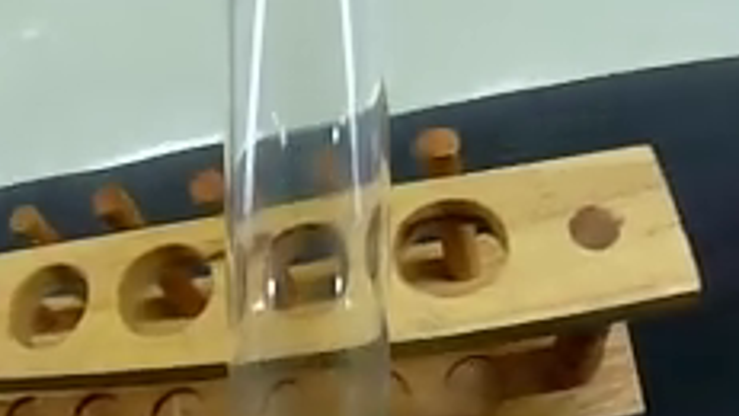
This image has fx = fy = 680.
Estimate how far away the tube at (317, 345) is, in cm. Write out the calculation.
Real size ≈ 2.6 cm
Opposite edges: (231, 345), (388, 345)
Size in the image = 388 - 231 = 157 px
Depth = focal length · real size / size in the image = 680 · 2.6 / 157 = 11.3 cm
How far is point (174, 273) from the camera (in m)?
0.146
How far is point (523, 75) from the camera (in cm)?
138.3
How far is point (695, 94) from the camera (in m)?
0.237
